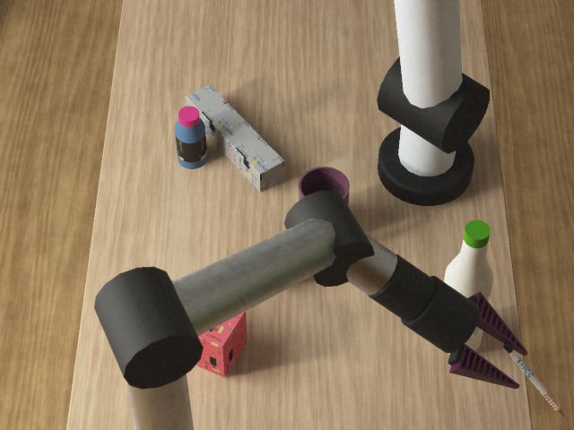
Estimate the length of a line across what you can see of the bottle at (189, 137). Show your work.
True span ≈ 4.2 cm
Edge pixels: (176, 138), (206, 136)
Span in pixels = √((206 - 176)² + (138 - 136)²) = 30 px
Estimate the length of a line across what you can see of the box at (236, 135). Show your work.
True span ≈ 5.6 cm
Edge pixels: (221, 150), (249, 124)
Span in pixels = √((249 - 221)² + (150 - 124)²) = 38 px
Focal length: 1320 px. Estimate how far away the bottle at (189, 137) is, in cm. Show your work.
Depth = focal length · true span / span in pixels = 1320 · 4.2 / 30 = 184.8 cm
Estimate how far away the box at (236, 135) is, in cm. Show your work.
Depth = focal length · true span / span in pixels = 1320 · 5.6 / 38 = 194.5 cm
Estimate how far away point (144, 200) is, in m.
1.897
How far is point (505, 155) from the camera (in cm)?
313.1
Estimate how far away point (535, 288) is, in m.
2.889
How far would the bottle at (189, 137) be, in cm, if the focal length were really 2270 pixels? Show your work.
Depth = focal length · true span / span in pixels = 2270 · 4.2 / 30 = 317.8 cm
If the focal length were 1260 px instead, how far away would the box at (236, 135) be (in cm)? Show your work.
Depth = focal length · true span / span in pixels = 1260 · 5.6 / 38 = 185.7 cm
